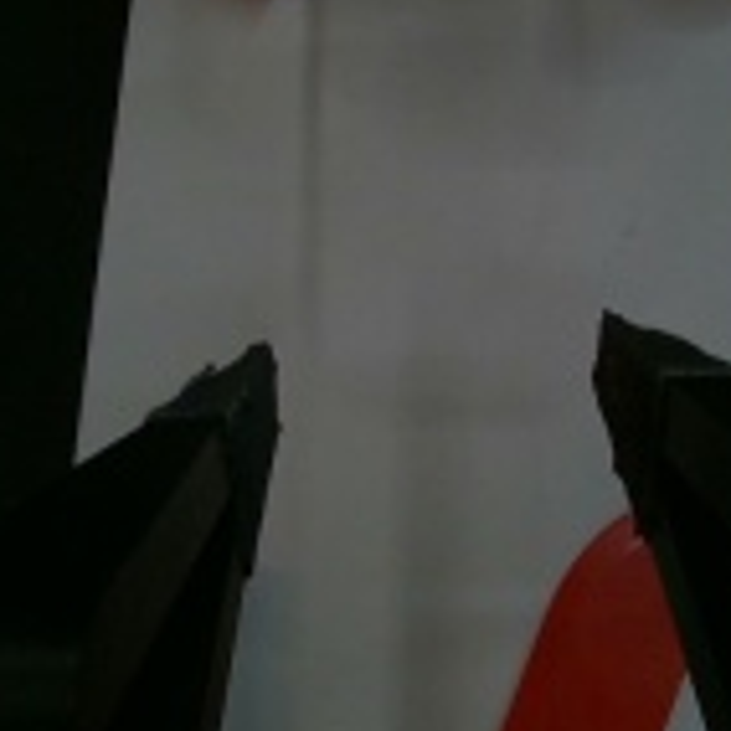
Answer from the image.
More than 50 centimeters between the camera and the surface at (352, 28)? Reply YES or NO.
NO
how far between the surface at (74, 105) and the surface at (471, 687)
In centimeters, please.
23.0
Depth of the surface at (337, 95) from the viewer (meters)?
0.309
